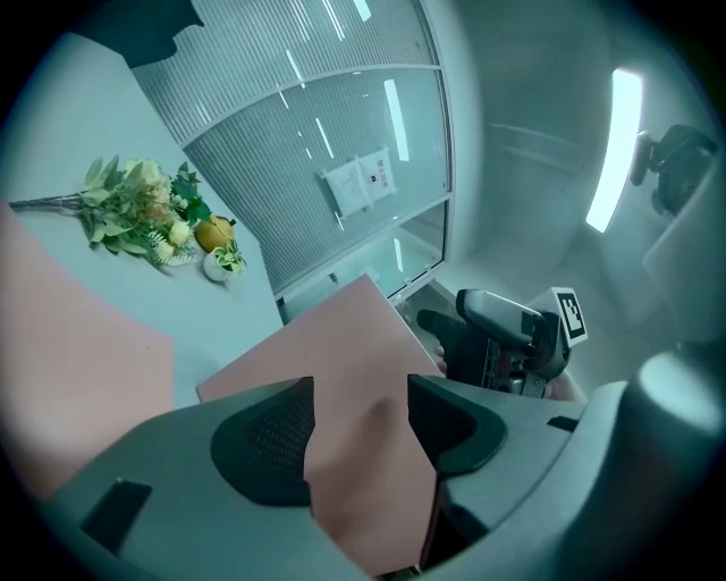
How far into the scene is the spot at (207,339), counting from the camera? Use centimetres.
20.2 cm
The spot at (266,321) to the spot at (207,339), how far? Use centimetres.
21.7 cm
For this image, determine the depth of the spot at (266,321). Use centimetres.
41.9 cm
Does the spot at (352,395) lie farther from the camera than the spot at (481,211)?
no
Give the depth of the spot at (435,280) relative to the camera. Use centimetres.
225.6 cm
Depth of the spot at (272,187) from the viewer? Use centimetres.
81.8 cm
